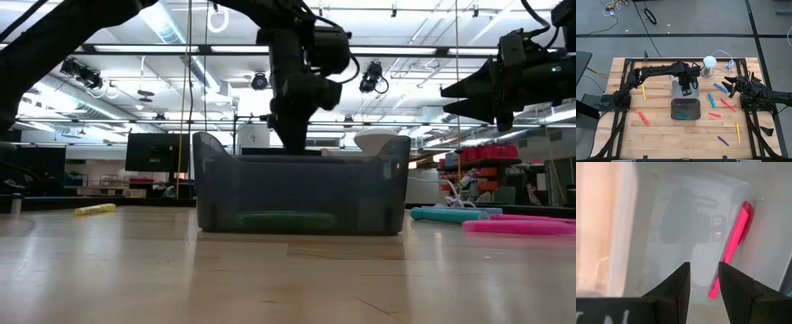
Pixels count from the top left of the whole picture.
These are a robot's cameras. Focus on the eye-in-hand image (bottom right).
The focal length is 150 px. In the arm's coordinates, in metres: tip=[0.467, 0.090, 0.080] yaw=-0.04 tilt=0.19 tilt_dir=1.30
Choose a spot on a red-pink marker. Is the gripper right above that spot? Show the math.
Red-pink marker: pixel (734, 243)
Where the gripper would land: (697, 248)
Error right in the picture ≈ 0.046 m
Error up in the picture ≈ 0.008 m
Picture right, in the arm's axes = (cos(yaw), sin(yaw)) = (cos(-0.04), sin(-0.04)) = (0.999, -0.040)
Picture up, in the arm's axes = (-sin(yaw), cos(yaw)) = (0.040, 0.999)
Move = error right × picture right + error up × picture up = 0.046 × (0.999, -0.040) + 0.008 × (0.040, 0.999) = (0.046, 0.006) m
Goal = tip + move = (0.467, 0.090) + (0.046, 0.006) = (0.513, 0.096) m
Distance to move = √(0.046² + 0.006²) = 0.046 m
Lined up (within 0.02 m)? 0.046 ≥ 0.02, so no
